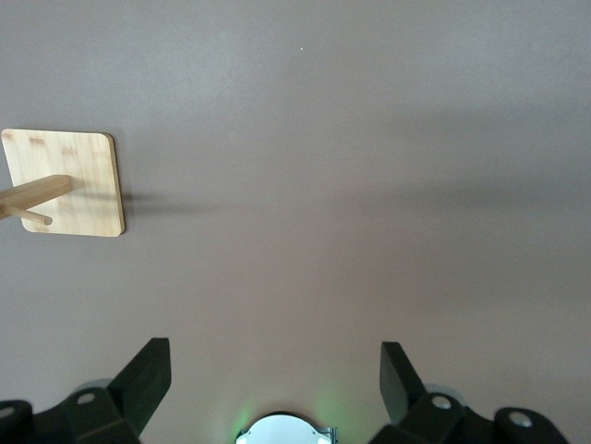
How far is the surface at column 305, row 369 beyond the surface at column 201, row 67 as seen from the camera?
16.7 cm
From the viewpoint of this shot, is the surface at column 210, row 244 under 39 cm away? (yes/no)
no
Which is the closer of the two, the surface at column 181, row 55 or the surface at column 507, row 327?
the surface at column 181, row 55
